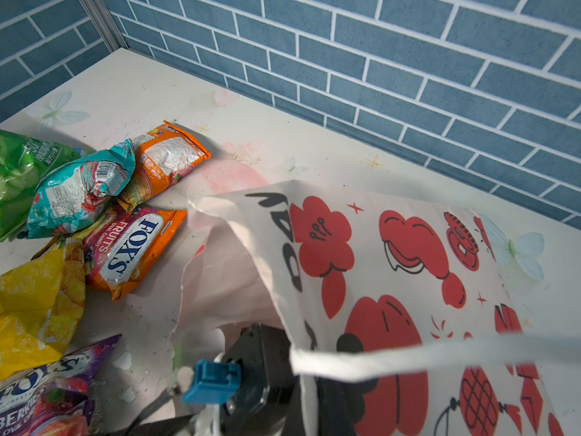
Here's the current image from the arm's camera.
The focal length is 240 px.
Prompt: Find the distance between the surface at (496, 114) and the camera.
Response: ~0.33 meters.

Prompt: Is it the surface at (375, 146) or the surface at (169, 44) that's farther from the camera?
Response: The surface at (169, 44).

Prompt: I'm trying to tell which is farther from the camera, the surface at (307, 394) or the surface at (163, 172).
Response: The surface at (163, 172).

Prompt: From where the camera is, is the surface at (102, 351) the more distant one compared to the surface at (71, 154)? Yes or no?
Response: No.

